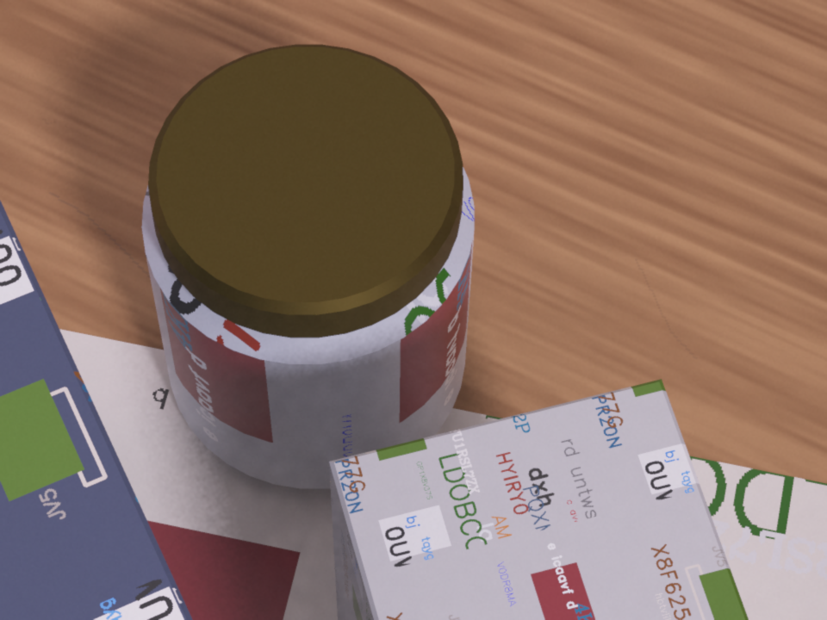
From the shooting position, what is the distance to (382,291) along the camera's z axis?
1.640 ft

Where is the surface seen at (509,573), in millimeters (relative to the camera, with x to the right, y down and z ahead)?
(18, 48, 423)

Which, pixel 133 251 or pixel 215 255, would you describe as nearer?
pixel 215 255

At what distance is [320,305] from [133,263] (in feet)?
0.415

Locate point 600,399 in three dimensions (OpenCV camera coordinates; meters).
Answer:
(0.036, 0.017, 0.440)

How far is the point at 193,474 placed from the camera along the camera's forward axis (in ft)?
1.911

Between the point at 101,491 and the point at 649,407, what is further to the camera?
the point at 649,407

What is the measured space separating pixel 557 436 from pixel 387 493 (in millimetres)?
34

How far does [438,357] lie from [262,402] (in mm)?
43

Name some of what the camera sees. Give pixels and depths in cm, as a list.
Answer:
- jar (309,260): 50.2 cm

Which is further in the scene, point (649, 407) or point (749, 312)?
point (749, 312)

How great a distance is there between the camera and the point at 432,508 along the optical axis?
0.429m

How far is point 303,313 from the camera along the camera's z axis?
0.498 m

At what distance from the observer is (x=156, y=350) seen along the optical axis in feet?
1.964

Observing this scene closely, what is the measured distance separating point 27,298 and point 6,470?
0.093 feet

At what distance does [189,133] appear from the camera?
516 mm

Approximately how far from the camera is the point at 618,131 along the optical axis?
63.2 centimetres

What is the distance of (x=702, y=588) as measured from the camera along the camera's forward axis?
42.2 centimetres
